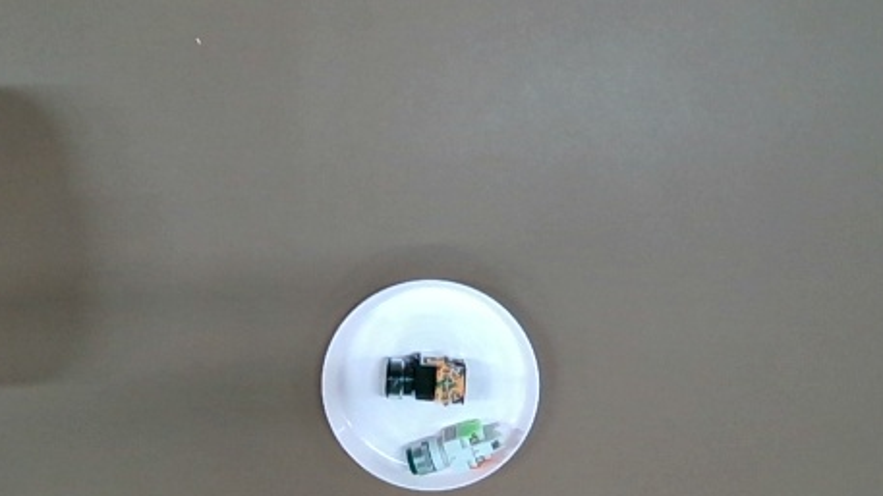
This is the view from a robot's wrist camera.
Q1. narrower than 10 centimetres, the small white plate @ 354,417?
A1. nope

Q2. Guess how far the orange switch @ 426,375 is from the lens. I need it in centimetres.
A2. 62.4 centimetres

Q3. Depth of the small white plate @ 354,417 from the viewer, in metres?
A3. 0.652 metres

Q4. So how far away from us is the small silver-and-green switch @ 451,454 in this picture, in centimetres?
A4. 63.2 centimetres

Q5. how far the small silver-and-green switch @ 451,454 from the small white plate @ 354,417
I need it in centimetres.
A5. 9.1 centimetres

